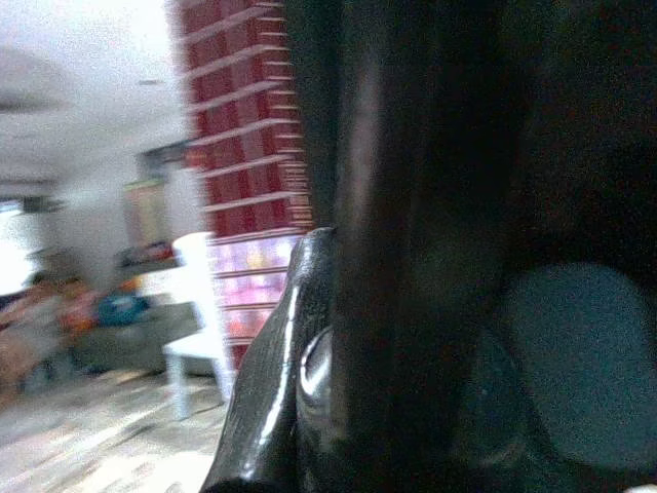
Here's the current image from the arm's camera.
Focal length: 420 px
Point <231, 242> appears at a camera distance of 64.3 centimeters.
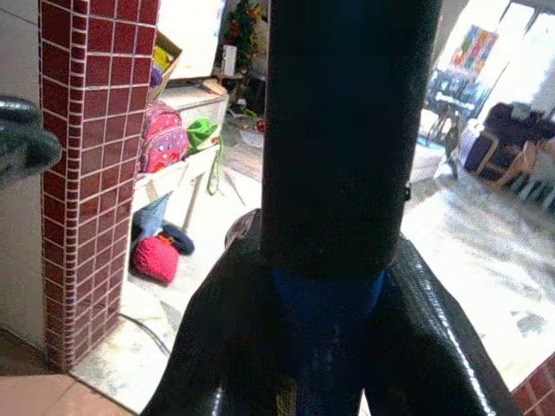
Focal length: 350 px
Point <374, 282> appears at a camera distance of 6.0 centimeters.
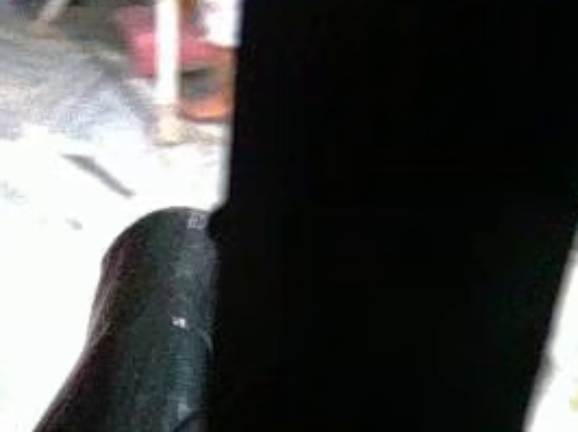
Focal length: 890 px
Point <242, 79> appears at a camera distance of 5.6 centimeters.
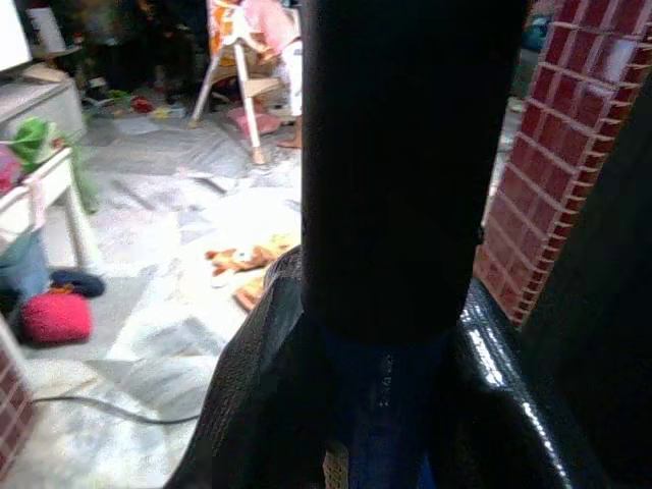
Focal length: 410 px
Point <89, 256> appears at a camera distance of 126.0 centimeters.
